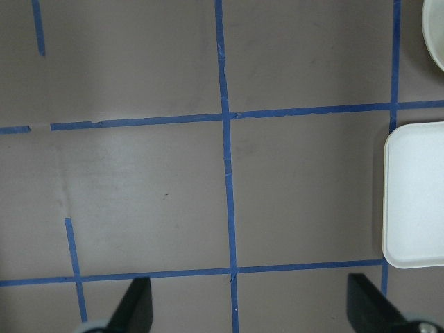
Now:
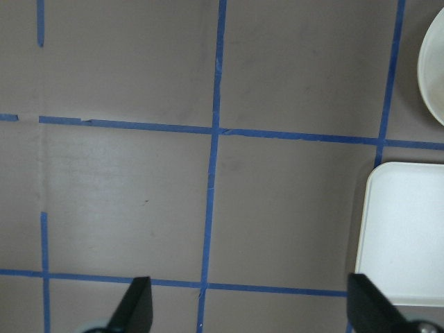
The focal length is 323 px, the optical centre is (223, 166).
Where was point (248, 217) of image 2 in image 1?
[269, 198]
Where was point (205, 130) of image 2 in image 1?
[216, 117]
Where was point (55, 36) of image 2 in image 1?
[55, 42]
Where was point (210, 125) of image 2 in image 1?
[220, 111]
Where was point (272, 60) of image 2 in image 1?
[274, 37]
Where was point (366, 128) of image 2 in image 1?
[377, 94]
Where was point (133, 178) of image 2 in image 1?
[151, 174]
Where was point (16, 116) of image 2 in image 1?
[28, 127]
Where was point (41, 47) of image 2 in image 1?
[44, 56]
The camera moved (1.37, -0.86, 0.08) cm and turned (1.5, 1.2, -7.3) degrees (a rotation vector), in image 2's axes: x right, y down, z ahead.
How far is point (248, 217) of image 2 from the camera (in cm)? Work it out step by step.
Match in image 1: (269, 198)
Lens distortion: small
Without the rotation = (269, 198) rotated by (-1.5, -1.2, 7.3) degrees = (257, 212)
Parallax in x = 257 - 248 = 9 px, too small to triangulate
Depth by eye ≈ 48.3 cm
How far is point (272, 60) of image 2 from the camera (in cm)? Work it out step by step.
Match in image 1: (274, 37)
Lens distortion: small
Without the rotation = (274, 37) rotated by (-1.5, -1.2, 7.3) degrees = (282, 54)
Parallax in x = 282 - 272 = 10 px
Pixels from centre = 282 - 223 = 59 px
Depth = (focal length · move right - pixels from centre · move ahead) / parallax = (323 · 1.37 - 59 · 0.08) / 10 = (442.51 - 4.72) / 10 = 437.79 / 10 = 43.8 cm
